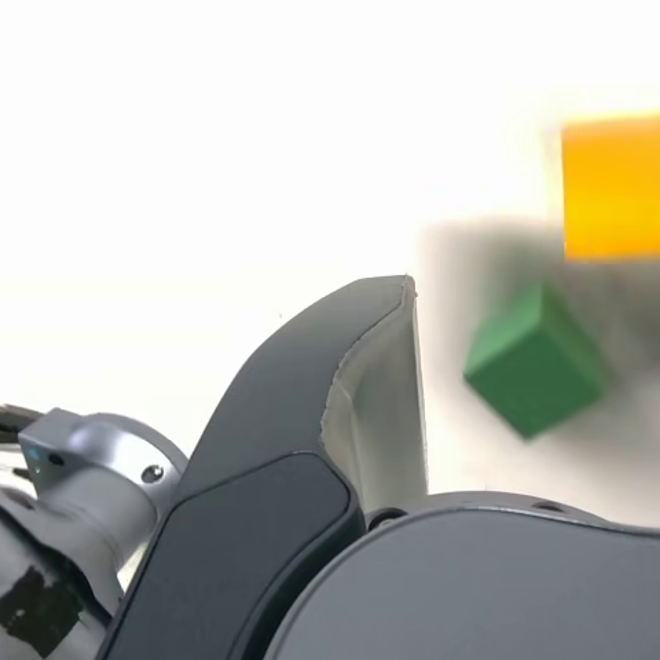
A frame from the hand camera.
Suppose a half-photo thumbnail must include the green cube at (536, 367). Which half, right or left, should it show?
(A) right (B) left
A
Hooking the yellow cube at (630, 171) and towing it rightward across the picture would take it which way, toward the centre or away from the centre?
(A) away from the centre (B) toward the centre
A
